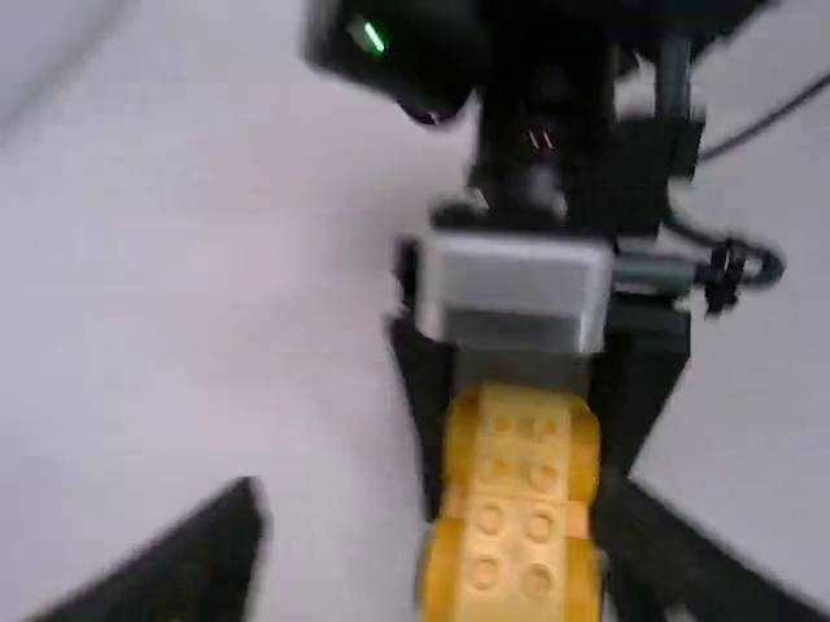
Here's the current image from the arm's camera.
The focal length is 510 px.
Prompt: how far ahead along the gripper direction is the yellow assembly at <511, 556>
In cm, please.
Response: The yellow assembly at <511, 556>: 4.3 cm.

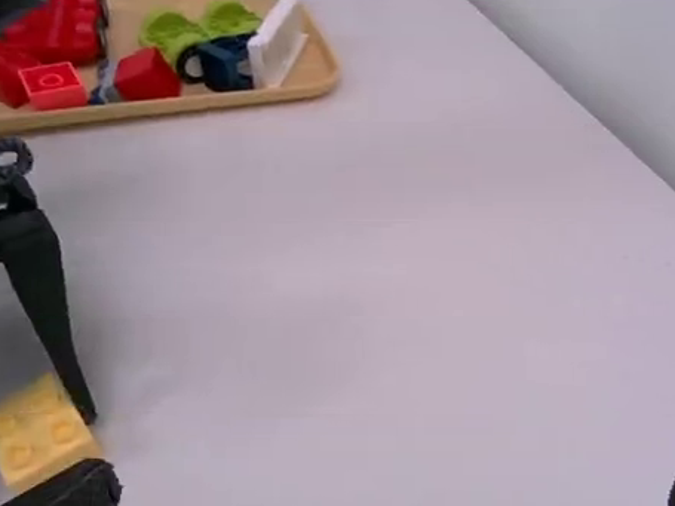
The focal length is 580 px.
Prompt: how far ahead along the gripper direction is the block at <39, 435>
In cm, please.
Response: The block at <39, 435>: 10.3 cm.

